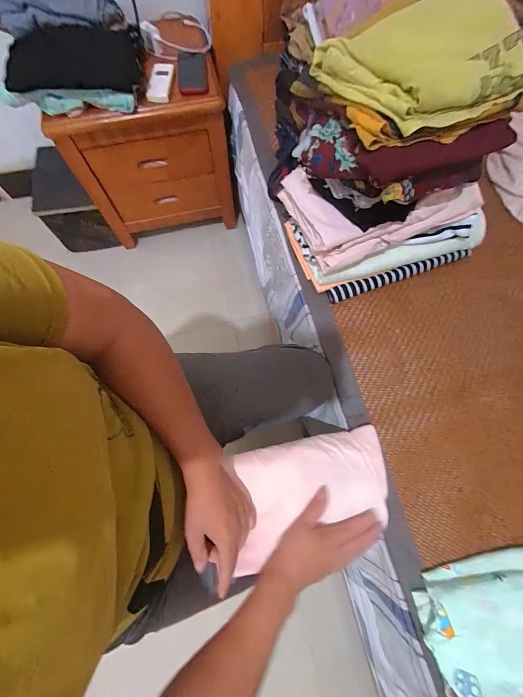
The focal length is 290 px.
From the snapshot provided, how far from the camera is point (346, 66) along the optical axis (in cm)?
33.1

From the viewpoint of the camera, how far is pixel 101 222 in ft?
3.610

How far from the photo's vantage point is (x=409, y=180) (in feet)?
1.212

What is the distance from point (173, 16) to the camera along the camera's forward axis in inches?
35.64

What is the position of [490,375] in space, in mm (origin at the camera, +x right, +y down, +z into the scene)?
(437, 51, 552)

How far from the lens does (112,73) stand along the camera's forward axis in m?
0.830

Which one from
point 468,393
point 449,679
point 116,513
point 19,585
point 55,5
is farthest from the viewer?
point 55,5

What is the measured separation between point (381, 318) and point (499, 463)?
0.319 m

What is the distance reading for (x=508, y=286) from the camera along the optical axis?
0.618m

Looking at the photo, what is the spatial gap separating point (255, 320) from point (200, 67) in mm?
772

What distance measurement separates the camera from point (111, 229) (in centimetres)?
113.1

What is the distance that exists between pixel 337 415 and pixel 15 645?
480 millimetres

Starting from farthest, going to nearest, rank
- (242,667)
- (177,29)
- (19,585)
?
1. (177,29)
2. (242,667)
3. (19,585)

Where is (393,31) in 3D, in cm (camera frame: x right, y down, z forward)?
(15.8, -38.1, 34.8)

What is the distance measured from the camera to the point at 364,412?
0.534 meters

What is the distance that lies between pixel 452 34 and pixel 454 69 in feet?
0.150

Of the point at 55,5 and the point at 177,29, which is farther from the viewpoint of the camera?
the point at 177,29

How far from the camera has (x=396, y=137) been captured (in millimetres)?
322

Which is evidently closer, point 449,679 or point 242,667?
point 242,667

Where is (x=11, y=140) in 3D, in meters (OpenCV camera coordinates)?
(-0.999, -0.831, 1.156)

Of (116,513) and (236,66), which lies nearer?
(116,513)

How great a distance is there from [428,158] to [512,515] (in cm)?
55.4

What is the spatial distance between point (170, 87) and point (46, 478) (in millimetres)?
1008
